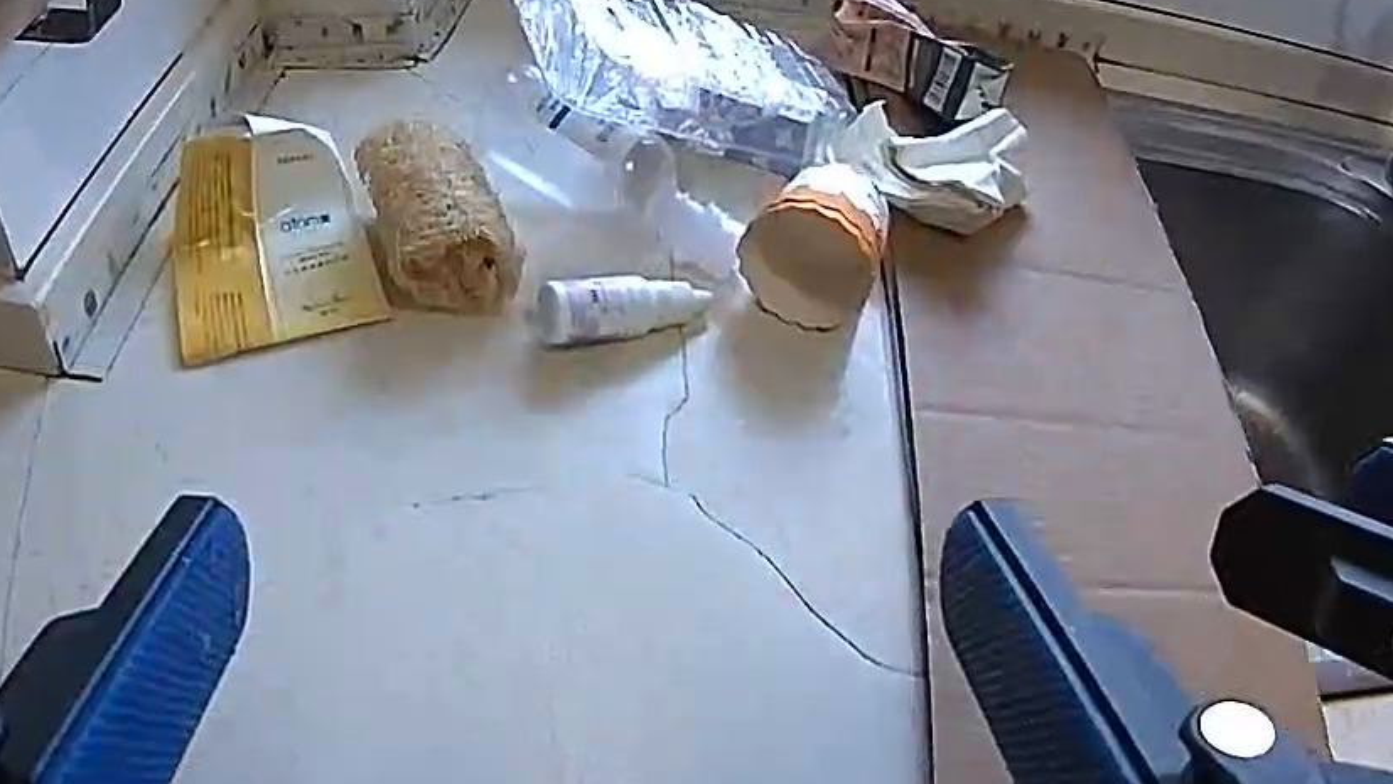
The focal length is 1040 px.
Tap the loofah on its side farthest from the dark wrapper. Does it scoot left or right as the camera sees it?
Right.
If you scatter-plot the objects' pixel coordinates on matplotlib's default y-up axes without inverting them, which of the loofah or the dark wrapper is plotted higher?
The loofah.
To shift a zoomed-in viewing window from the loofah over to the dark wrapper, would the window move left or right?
Right.
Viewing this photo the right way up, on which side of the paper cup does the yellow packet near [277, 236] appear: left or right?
Left.
